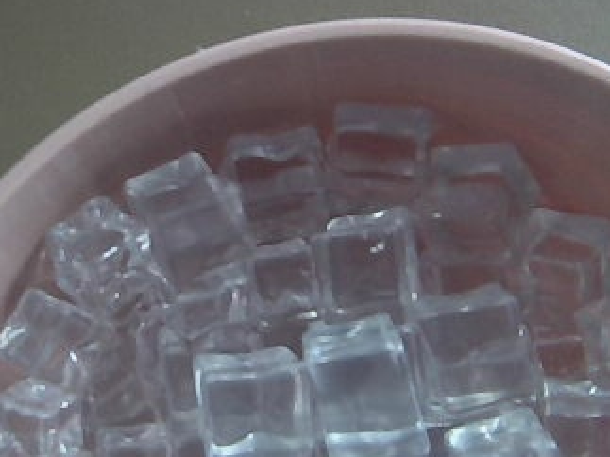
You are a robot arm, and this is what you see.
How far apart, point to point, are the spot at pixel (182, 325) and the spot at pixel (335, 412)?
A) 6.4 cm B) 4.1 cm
B
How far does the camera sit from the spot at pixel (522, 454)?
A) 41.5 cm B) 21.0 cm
B
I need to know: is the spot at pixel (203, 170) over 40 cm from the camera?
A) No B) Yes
A
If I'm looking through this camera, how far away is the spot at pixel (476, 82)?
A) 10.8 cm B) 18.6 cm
B
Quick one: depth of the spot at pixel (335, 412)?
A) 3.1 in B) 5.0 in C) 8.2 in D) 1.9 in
C
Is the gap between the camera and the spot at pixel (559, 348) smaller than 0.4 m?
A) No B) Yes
B
